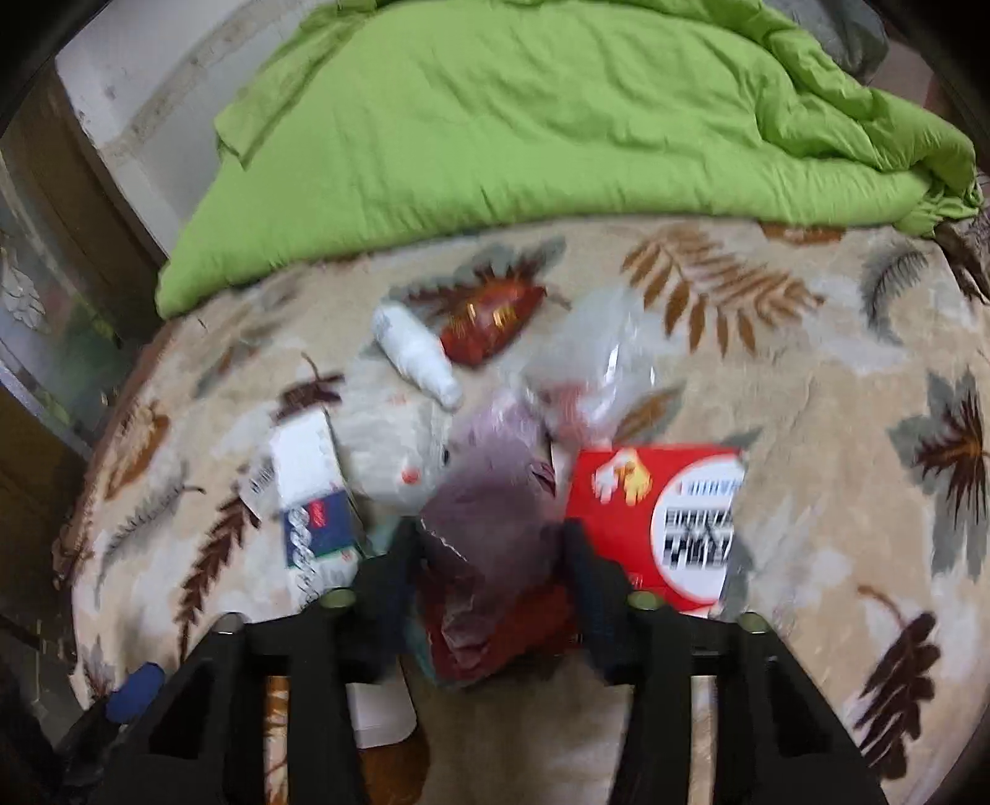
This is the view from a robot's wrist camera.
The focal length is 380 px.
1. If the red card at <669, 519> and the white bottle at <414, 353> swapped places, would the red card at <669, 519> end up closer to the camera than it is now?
no
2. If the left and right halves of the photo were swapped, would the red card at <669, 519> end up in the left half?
yes
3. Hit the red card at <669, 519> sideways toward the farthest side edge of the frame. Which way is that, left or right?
left
